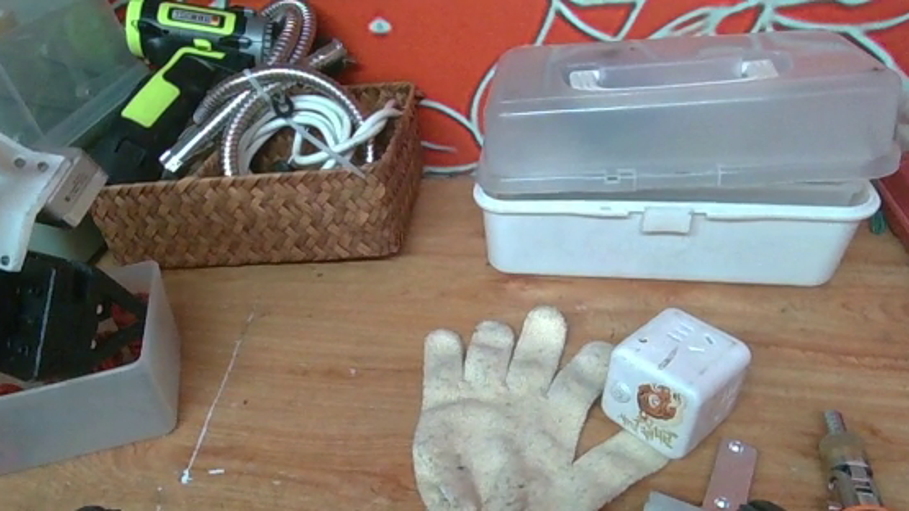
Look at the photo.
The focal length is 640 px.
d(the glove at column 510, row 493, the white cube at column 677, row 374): 11 centimetres.
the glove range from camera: 35 centimetres.
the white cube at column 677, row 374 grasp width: 7 centimetres.
